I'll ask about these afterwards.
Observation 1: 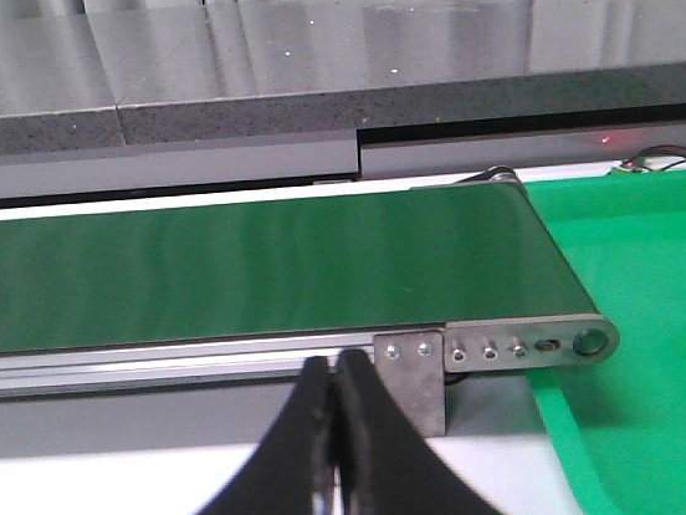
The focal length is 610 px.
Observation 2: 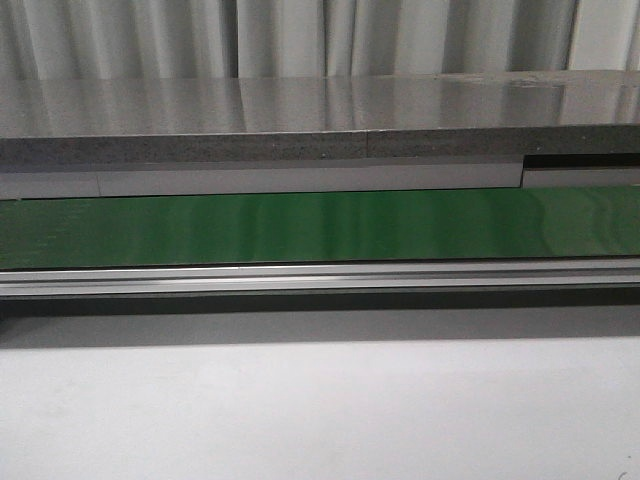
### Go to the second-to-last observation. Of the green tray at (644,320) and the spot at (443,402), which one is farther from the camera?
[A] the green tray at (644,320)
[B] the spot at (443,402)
A

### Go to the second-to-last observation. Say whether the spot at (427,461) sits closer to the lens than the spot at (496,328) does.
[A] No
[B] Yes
B

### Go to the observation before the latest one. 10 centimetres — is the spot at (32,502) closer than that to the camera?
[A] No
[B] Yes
A

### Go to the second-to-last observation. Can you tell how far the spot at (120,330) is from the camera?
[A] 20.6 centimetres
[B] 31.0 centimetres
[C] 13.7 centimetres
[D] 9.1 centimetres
B

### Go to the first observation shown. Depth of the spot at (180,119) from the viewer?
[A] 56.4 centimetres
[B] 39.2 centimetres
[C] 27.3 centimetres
A

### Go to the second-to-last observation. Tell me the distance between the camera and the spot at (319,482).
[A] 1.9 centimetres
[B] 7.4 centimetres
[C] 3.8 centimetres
B

